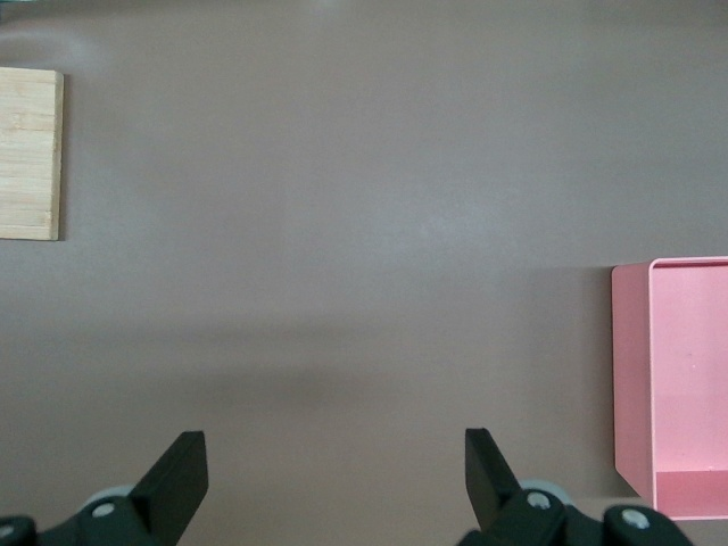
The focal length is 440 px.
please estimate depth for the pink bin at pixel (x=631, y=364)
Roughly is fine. 0.58 m
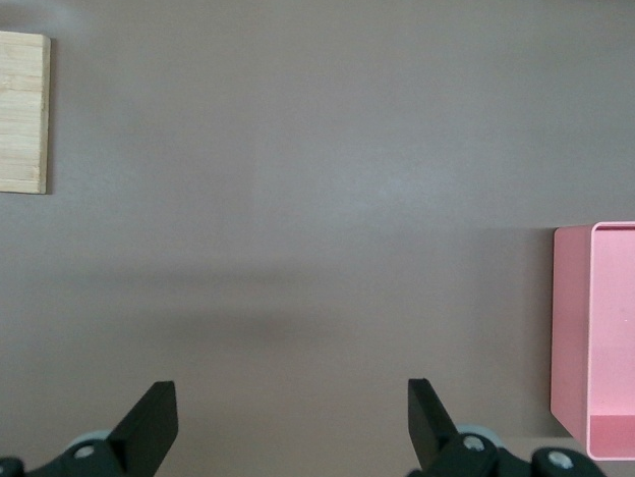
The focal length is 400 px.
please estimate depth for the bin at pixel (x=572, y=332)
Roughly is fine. 0.56 m
